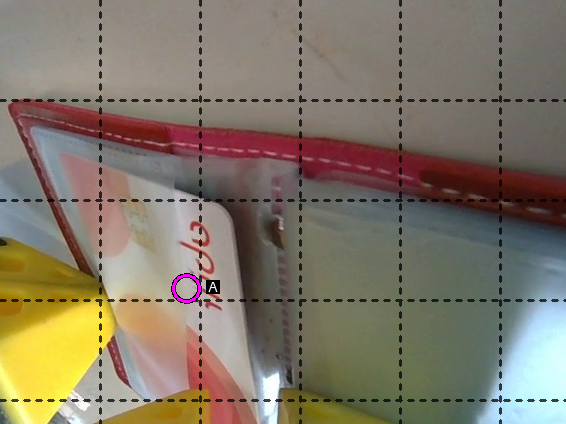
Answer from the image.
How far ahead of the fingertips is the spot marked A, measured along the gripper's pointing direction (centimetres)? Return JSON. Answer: {"estimate_cm": 1.0}
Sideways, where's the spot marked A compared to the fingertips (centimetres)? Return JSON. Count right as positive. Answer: {"right_cm": -1.2}
